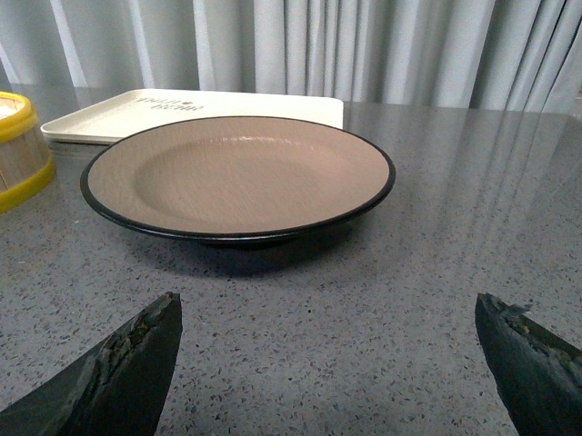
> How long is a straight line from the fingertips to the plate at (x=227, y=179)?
221 mm away.
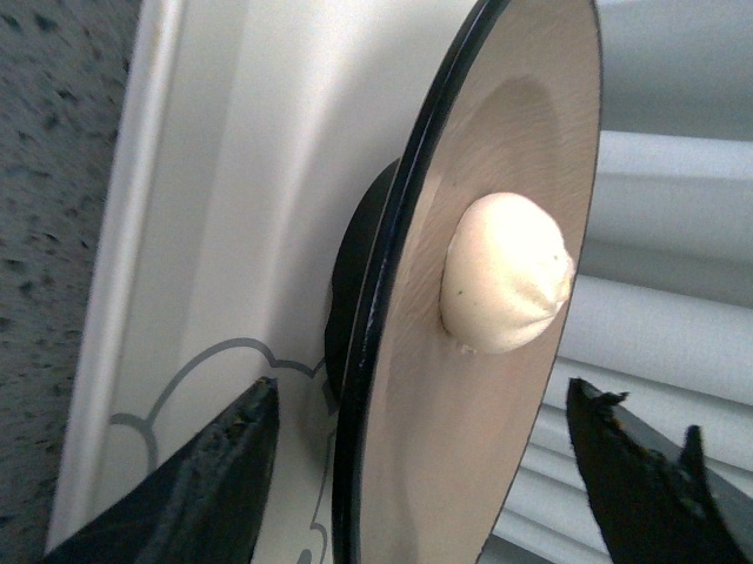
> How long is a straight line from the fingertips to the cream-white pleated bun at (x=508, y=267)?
65 mm away.
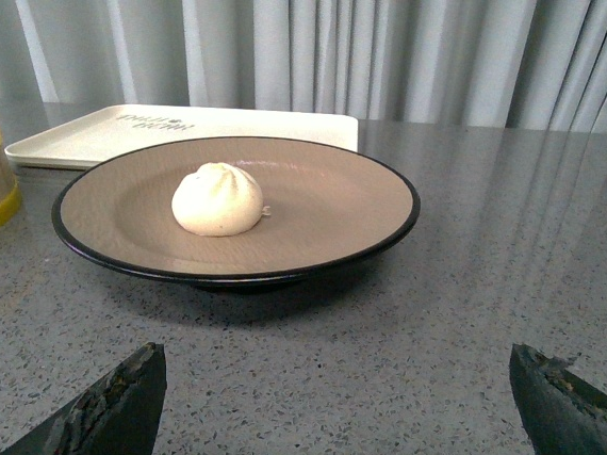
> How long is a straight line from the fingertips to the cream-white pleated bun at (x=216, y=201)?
170 mm away.
